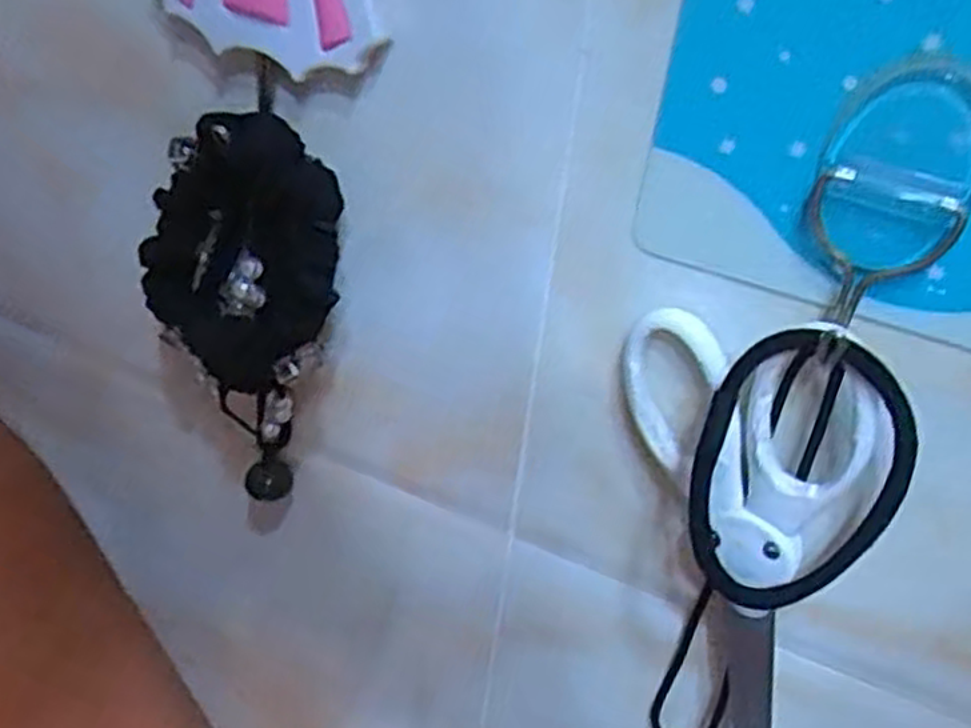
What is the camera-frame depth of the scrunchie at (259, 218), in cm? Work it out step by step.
Edges: (240, 113), (240, 392)
Physical size across the line of sight ~ 7.4 cm
Size in the image = 392 - 113 = 279 px
Focal length ~ 890 px
Depth = focal length * physical size / size in the image = 890 * 7.4 / 279 = 23.6 cm
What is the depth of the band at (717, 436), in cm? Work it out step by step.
Edges: (794, 328), (794, 604)
Physical size across the line of sight ~ 5.9 cm
Size in the image = 604 - 328 = 276 px
Depth = focal length * physical size / size in the image = 890 * 5.9 / 276 = 19.0 cm
